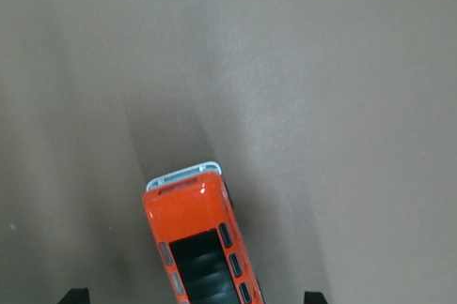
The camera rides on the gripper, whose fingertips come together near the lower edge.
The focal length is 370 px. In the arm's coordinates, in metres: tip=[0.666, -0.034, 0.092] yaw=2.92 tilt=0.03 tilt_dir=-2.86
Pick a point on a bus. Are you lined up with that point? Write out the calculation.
Bus: pixel (208, 271)
Going straight down, the gripper lands at: (202, 268)
Offset right in the picture ~ 0.003 m
Offset up in the picture ~ -0.002 m
Picture right, in the arm's axes = (cos(yaw), sin(yaw)) = (cos(2.92), sin(2.92)) = (-0.976, 0.220)
Picture up, in the arm's axes = (-sin(yaw), cos(yaw)) = (-0.220, -0.976)
Move = offset right * picture right + offset up * picture up = 0.003 * (-0.976, 0.220) + (-0.002) * (-0.220, -0.976) = (-0.002, 0.003) m
New position = tip + move = (0.666, -0.034) + (-0.002, 0.003) = (0.664, -0.031) m
Length of the move = sqrt((-0.002)**2 + 0.003**2) = 0.004 m
Lined up (within 0.02 m)? 0.004 < 0.02, so yes
